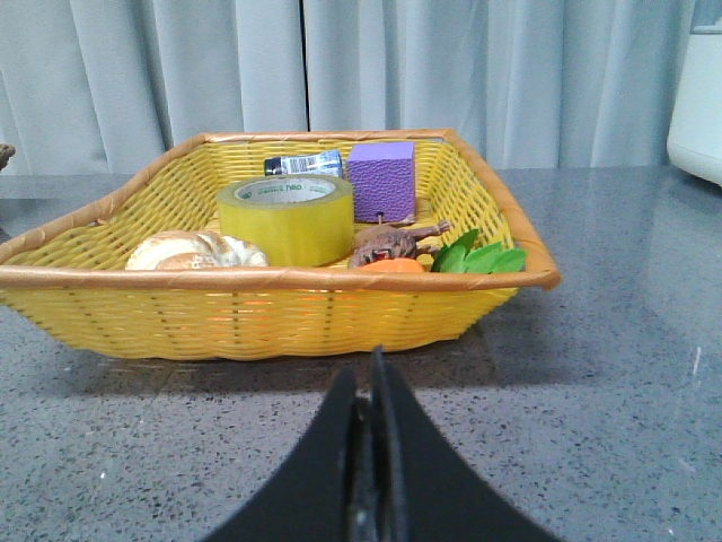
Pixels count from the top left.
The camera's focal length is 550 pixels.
To grasp the tape near (284, 218), the jaws have to slide left.
The range from the camera to the yellow basket near (272, 311) is 268 mm.
The arm's lateral step to align the jaws with the yellow basket near (272, 311) is 45 mm to the left.
